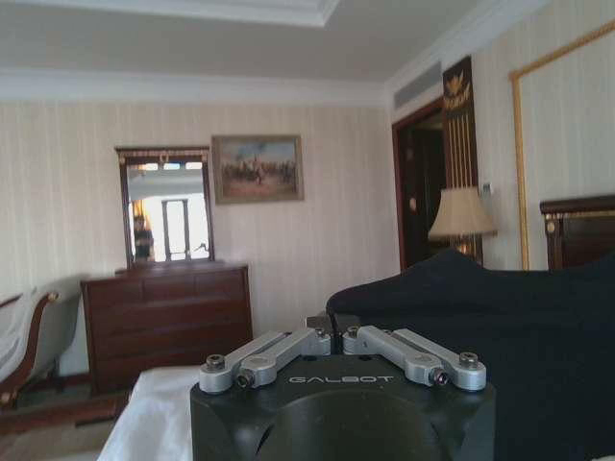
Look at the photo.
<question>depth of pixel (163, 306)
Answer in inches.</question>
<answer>108.2 in, roughly.</answer>
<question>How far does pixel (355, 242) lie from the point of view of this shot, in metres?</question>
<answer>Roughly 3.670 m from the viewpoint.</answer>
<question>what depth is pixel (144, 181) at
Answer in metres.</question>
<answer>Pixel (144, 181) sits about 3.110 m away.</answer>
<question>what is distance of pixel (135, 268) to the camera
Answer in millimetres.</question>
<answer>3058 mm from the camera.</answer>
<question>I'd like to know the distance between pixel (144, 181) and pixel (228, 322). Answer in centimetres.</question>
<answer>They're about 135.4 cm apart.</answer>
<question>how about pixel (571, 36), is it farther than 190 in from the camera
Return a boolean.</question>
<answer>false</answer>
